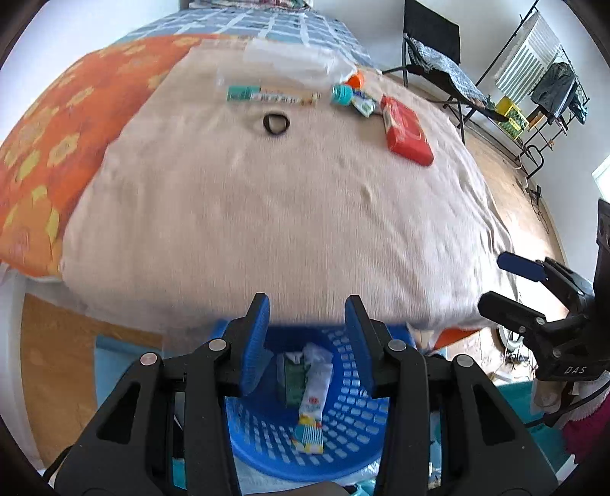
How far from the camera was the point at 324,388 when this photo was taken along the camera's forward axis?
33.3 cm

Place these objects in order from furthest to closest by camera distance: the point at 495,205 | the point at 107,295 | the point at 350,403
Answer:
the point at 495,205, the point at 350,403, the point at 107,295

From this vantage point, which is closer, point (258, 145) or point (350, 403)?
point (258, 145)

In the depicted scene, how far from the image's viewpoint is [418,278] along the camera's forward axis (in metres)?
0.23

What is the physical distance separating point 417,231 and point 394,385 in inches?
8.90

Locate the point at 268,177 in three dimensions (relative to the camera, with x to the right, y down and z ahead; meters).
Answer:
(-0.036, -0.062, 0.223)

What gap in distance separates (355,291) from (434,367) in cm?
13.6

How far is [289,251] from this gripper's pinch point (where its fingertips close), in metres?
0.07

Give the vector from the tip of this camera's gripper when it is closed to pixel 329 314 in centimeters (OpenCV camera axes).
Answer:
(2.0, 2.6, 6.0)

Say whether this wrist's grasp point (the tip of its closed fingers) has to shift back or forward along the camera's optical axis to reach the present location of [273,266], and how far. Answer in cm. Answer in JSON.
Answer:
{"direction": "forward", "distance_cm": 6.0}

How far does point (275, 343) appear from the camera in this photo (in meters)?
0.41

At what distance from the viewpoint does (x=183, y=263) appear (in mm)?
168

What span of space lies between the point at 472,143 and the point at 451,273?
180.0 cm

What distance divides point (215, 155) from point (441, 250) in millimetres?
281

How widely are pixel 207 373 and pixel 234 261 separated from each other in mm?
126

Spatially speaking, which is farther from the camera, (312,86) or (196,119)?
(312,86)

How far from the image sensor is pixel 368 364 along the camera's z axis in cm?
7.1

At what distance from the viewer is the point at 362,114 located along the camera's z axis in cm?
33.0

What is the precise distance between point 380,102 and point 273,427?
610mm

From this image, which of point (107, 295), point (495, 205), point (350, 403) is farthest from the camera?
point (495, 205)

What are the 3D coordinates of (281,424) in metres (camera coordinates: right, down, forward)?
(-0.042, 0.320, 0.319)

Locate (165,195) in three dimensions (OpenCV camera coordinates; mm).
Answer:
(-127, -41, 184)

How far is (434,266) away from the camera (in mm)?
244

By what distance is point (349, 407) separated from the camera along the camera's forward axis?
0.31m

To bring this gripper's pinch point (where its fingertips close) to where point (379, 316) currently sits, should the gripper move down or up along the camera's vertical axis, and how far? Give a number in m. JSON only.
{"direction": "down", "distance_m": 0.035}

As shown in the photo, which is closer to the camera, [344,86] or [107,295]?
[107,295]

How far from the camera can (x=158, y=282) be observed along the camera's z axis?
0.513 feet
